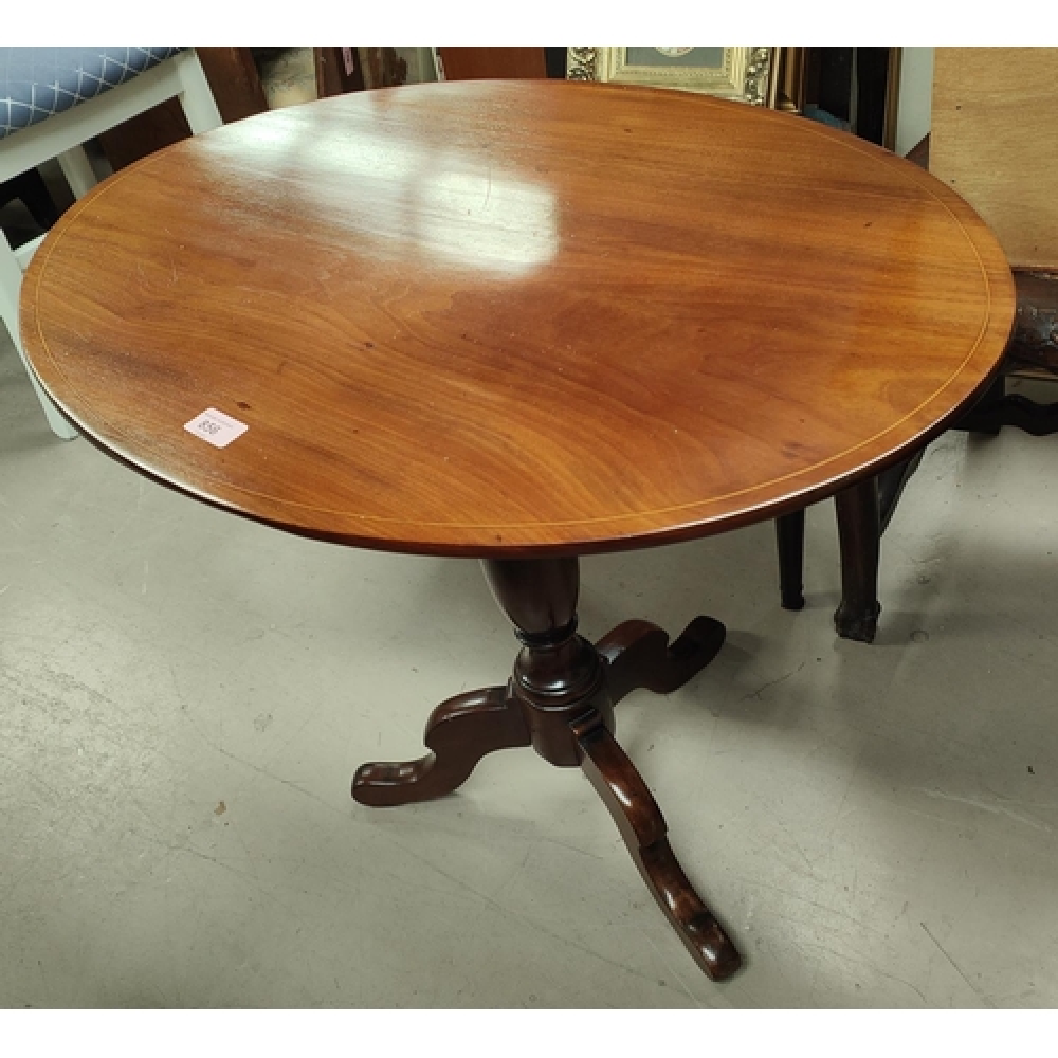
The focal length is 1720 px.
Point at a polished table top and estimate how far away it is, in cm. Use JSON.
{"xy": [523, 360], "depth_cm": 144.6}
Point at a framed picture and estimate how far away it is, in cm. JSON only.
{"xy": [682, 70], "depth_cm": 241.3}
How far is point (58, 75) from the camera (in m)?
2.23
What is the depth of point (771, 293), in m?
1.48
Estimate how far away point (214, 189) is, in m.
1.74
